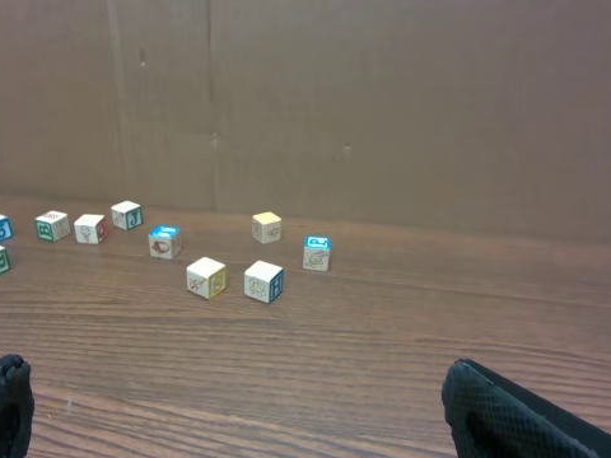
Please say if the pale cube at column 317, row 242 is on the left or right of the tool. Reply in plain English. To grasp the pale cube at column 317, row 242, the jaws have to slide right.
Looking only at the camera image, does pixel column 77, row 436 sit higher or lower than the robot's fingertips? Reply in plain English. In the camera image, pixel column 77, row 436 appears lower than the robot's fingertips.
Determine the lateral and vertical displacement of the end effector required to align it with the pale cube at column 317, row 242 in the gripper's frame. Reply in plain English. To center the pale cube at column 317, row 242 on the tool axis, the gripper moves 82 mm right and 151 mm down.
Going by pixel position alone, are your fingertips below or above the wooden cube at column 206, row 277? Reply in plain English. The fingertips appear below the wooden cube at column 206, row 277 in the image.
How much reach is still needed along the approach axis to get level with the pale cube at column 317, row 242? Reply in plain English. Counting only the direction the gripper points, the pale cube at column 317, row 242 is ahead of the jaw tips by 373 mm.
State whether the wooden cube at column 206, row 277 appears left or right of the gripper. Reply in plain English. In the photo, the wooden cube at column 206, row 277 is found to the left of the gripper.
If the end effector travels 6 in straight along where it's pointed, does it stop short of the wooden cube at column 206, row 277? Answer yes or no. Yes
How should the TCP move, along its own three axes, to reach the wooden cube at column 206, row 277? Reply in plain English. The hand-frame displacement from the fingertips to the wooden cube at column 206, row 277 is 44 mm left, 155 mm down and 297 mm forward.
